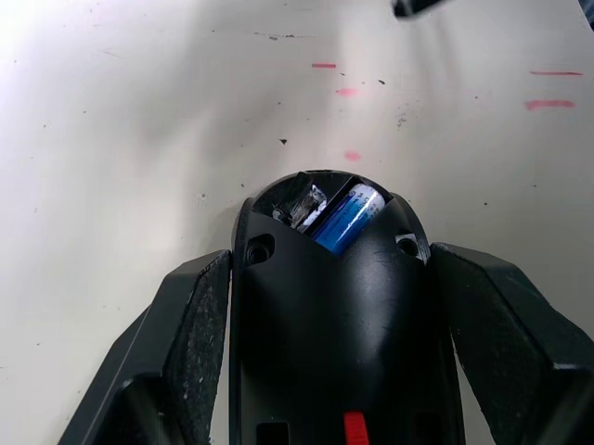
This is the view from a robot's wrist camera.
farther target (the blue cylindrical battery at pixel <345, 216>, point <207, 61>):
point <207, 61>
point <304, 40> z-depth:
0.16 metres
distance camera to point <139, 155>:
0.14 metres
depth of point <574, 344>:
0.06 metres
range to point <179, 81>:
0.15 metres
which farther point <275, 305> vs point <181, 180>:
point <181, 180>
